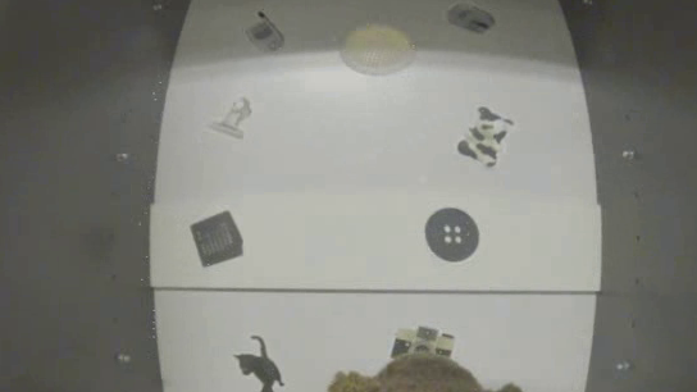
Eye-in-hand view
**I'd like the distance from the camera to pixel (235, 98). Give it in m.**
0.322 m.

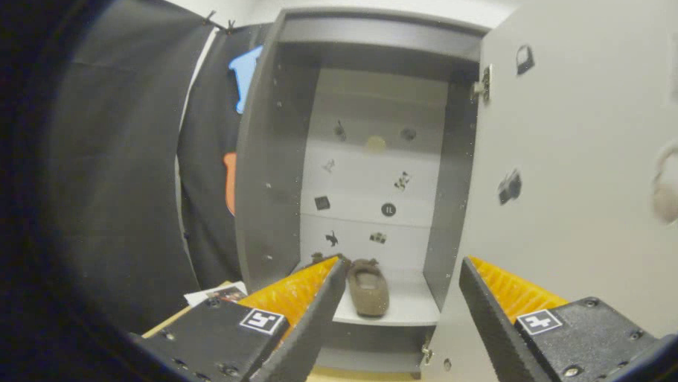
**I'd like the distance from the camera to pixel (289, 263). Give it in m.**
0.570 m.

